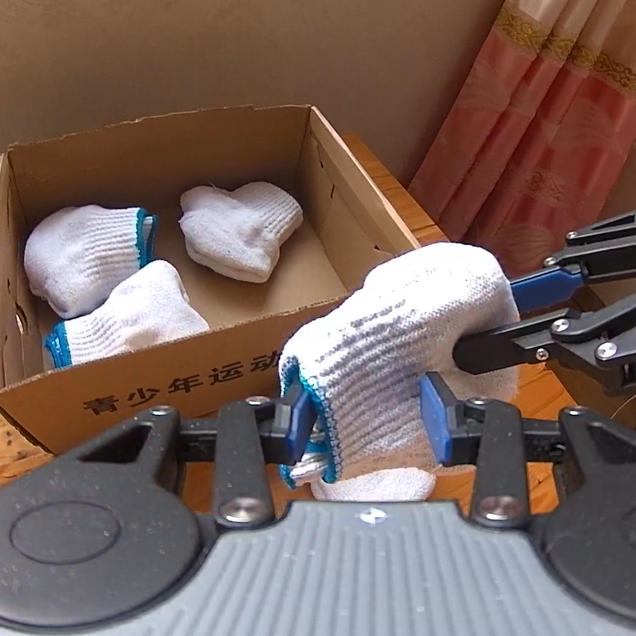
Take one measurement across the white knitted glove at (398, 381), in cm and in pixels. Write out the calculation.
Actual size ≈ 8.0 cm
Edge pixels: (384, 264), (409, 466)
Size in pixels = √((409 - 384)² + (466 - 264)²) = 204 px
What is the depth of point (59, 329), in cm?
25.5
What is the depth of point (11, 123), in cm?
40.2
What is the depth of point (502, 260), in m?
1.115
